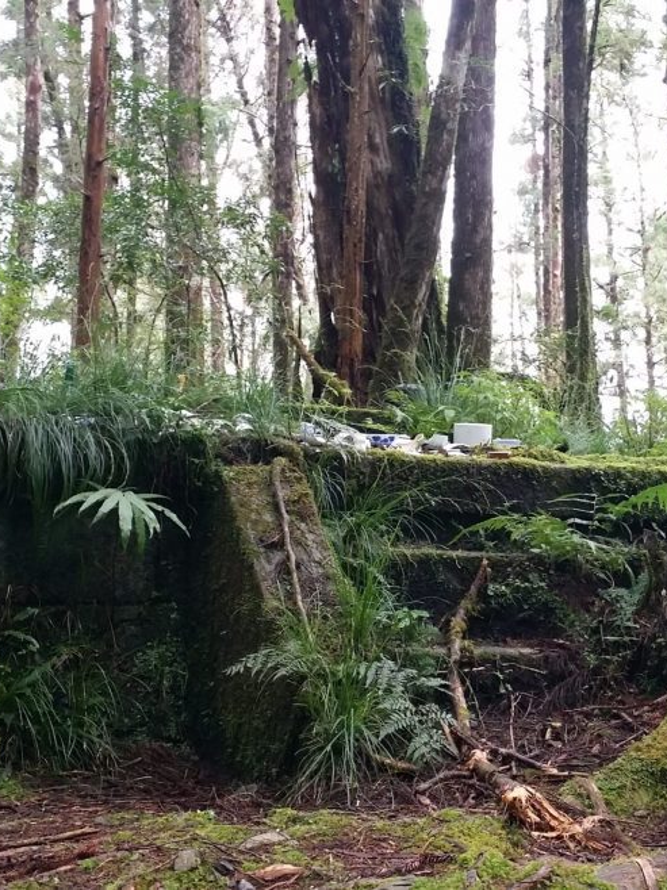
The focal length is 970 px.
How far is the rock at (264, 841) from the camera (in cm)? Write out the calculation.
Opposite edges: (239, 846), (287, 836)
Actual size ≈ 11.7 cm
Apparent size = √((287 − 239)² + (846 − 836)²) = 49 px
Depth = focal length × actual size ÷ apparent size = 970 × 11.7 ÷ 49 = 231.6 cm
